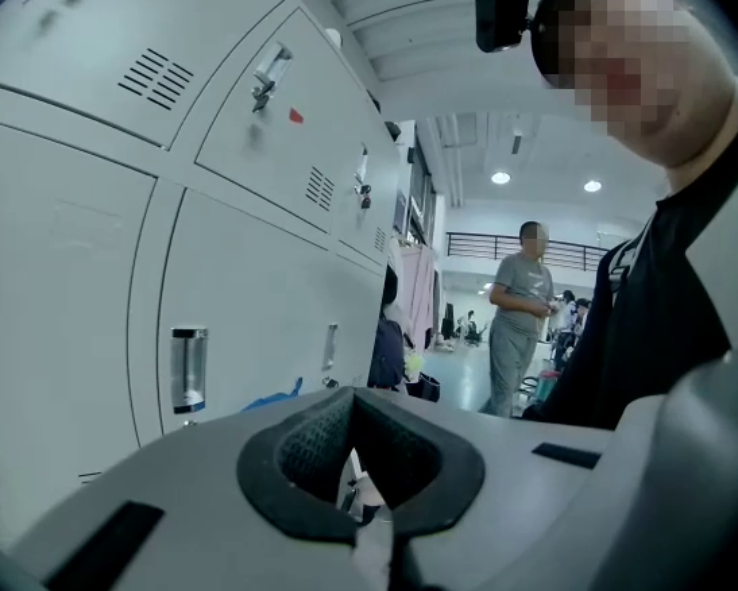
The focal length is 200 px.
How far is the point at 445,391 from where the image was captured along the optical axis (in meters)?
2.78

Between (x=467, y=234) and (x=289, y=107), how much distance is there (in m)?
5.30

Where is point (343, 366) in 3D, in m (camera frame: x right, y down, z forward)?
(-0.064, 0.183, 0.506)

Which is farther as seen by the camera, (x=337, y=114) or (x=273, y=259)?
(x=337, y=114)

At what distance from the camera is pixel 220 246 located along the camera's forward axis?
0.654 feet

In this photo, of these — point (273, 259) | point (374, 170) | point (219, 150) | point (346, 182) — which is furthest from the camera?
point (374, 170)

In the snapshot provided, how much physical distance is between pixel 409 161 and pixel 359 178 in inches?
83.56

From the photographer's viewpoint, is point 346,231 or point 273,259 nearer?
point 273,259

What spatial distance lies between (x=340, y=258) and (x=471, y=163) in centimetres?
519.4

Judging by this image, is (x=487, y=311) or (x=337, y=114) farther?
(x=487, y=311)

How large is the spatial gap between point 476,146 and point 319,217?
501.9 cm

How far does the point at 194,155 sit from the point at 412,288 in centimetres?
126.6

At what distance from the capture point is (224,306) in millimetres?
215

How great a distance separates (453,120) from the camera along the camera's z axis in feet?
10.11

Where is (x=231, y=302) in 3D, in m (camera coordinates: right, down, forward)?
(-0.172, 0.010, 0.222)

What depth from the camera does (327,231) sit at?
1.236ft

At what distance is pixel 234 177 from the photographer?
19.5cm

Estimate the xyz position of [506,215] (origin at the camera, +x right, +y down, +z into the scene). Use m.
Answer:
(3.418, -1.945, 4.364)

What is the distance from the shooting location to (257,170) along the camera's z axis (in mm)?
221

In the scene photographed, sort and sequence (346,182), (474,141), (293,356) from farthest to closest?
(474,141) > (346,182) > (293,356)

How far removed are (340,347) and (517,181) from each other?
569.9 centimetres

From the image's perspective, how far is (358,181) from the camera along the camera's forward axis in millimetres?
451

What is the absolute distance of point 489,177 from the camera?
413.1cm
